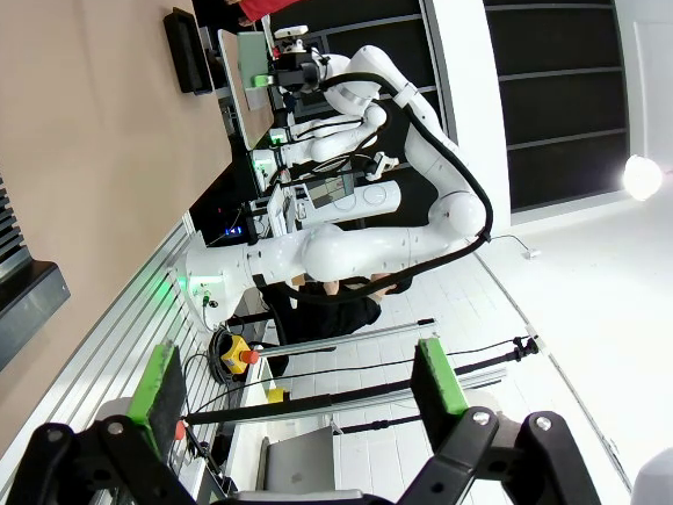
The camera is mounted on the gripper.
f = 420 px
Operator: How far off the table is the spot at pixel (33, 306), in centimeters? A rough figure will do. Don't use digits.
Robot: Five centimetres
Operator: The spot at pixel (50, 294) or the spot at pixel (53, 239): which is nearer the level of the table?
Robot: The spot at pixel (53, 239)
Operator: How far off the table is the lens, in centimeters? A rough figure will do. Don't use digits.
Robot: Twenty-seven centimetres
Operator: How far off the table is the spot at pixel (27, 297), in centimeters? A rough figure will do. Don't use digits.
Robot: Five centimetres
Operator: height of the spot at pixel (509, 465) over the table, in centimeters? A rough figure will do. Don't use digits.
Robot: Thirty centimetres
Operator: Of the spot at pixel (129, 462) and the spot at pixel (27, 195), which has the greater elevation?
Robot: The spot at pixel (129, 462)
